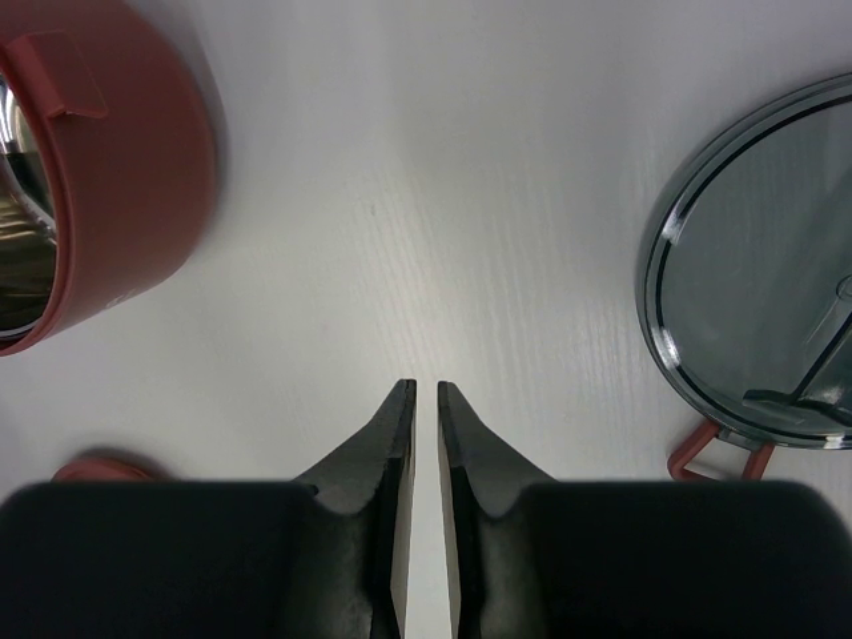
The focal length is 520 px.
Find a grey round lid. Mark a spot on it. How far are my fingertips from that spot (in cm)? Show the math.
Where the fingertips would meet: pixel (425, 393), depth ≈ 14.9 cm
Grey round lid: pixel (747, 262), depth ≈ 19.8 cm
Forward = object depth - fingertip depth = 19.8 - 14.9 = 4.9 cm
Right of the fingertips ≈ 12.3 cm
Down from the fingertips ≈ -4.3 cm
Distance = sqrt(forward^2 + right^2 + down^2) = sqrt(4.9^2 + 12.3^2 + (-4.3)^2) = 13.9 cm
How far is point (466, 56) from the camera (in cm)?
20.1
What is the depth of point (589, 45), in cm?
19.0
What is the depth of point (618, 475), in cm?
25.7
